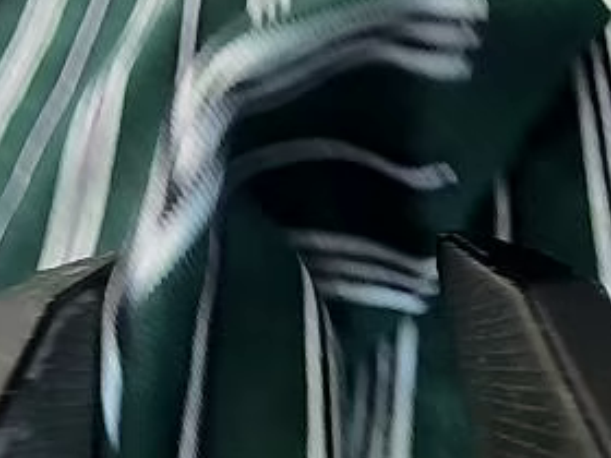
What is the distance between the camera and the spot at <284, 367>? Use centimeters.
Maybe 9.5 cm.
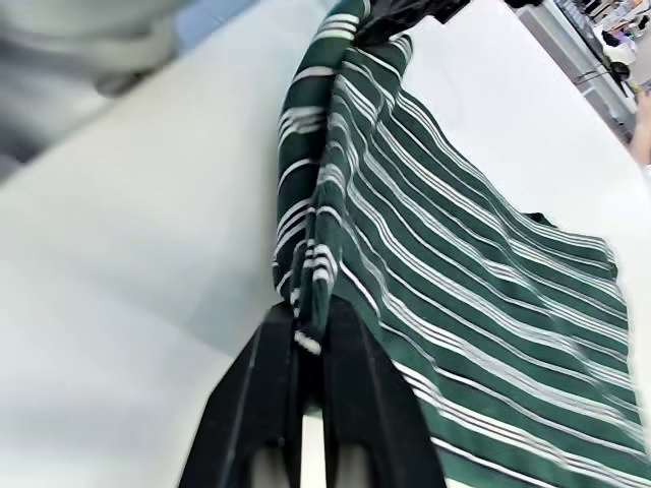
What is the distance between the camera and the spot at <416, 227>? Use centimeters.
Maybe 20.3 cm.
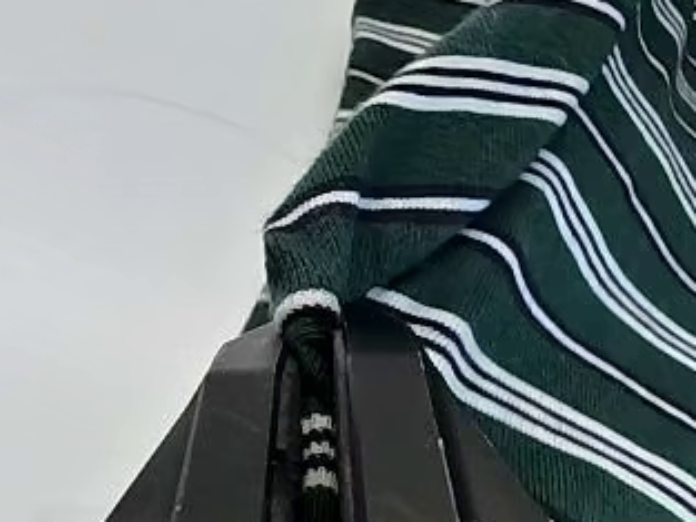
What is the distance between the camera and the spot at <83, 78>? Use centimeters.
Maybe 19.0 cm.
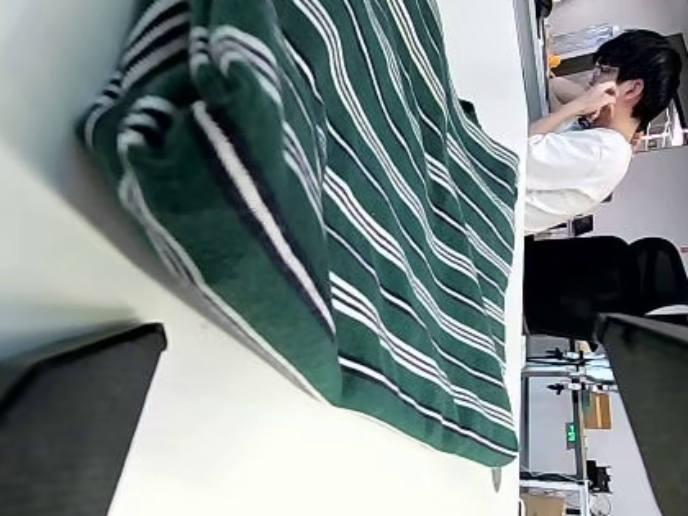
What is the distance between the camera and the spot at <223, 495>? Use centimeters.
Maybe 12.8 cm.
